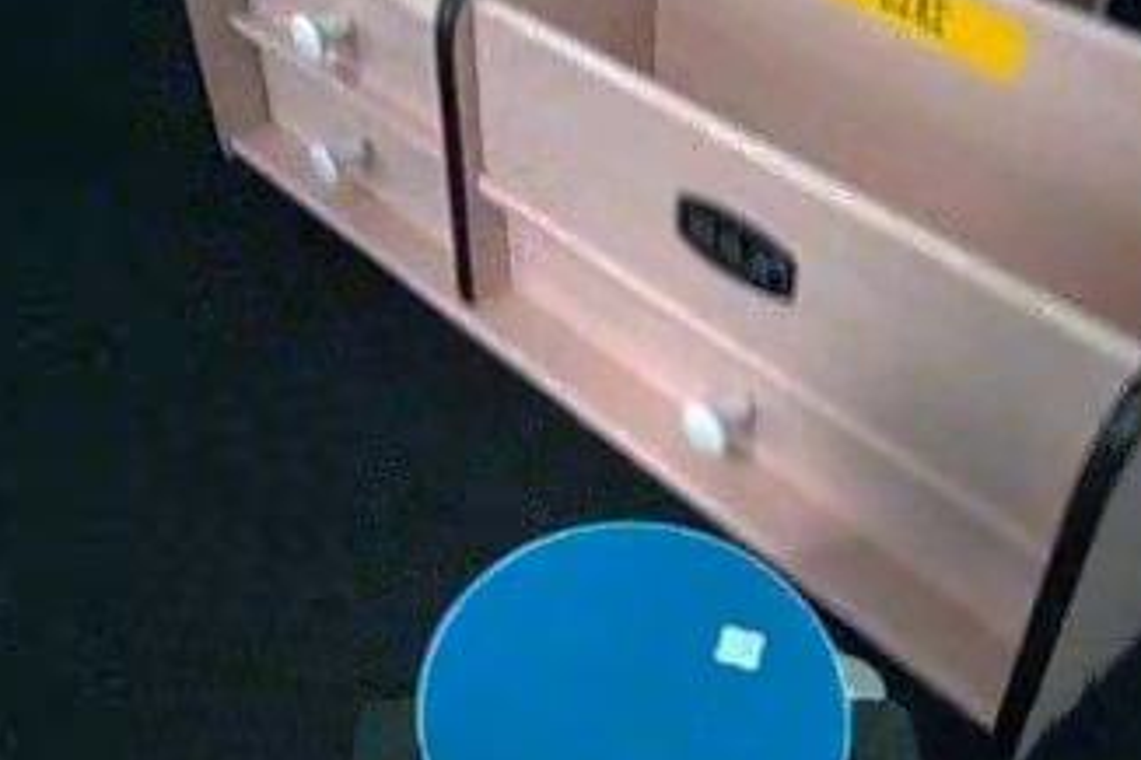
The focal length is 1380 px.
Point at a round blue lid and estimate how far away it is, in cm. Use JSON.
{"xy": [635, 705], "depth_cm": 14.8}
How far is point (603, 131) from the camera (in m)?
0.279
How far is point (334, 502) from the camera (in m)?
0.307
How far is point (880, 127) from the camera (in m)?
0.299
